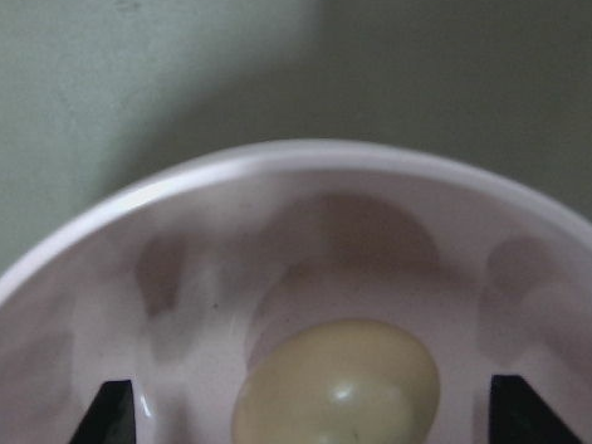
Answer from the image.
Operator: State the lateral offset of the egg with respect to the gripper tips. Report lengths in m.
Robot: 0.006 metres to the right
